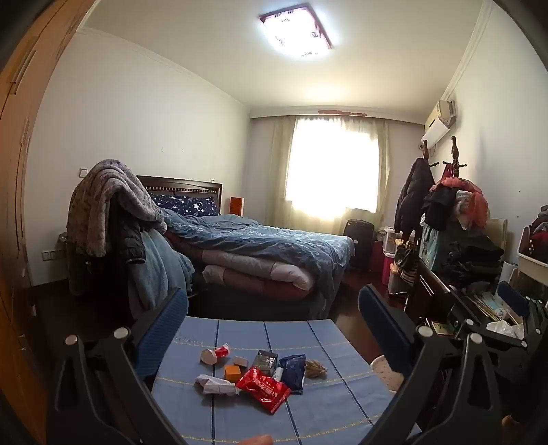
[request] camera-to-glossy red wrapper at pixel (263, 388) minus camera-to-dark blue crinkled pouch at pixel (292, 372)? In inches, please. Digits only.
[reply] -2.9
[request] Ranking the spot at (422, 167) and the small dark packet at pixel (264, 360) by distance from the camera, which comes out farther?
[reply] spot at (422, 167)
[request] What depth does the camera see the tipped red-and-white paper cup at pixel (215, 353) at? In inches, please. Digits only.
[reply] 17.9
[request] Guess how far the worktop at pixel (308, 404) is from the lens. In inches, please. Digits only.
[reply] 13.8
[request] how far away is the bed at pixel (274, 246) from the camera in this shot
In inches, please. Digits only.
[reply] 37.3
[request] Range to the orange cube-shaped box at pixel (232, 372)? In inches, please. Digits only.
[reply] 16.0
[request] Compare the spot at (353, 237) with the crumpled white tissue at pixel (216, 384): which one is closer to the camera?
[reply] crumpled white tissue at pixel (216, 384)
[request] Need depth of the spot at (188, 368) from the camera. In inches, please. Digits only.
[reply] 16.6
